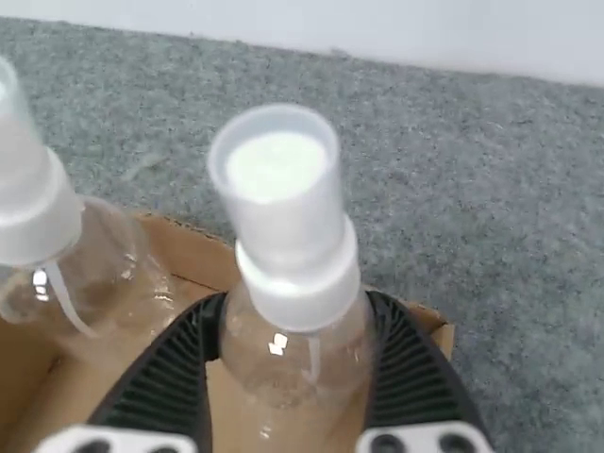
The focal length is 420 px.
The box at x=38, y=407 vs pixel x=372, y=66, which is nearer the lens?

the box at x=38, y=407

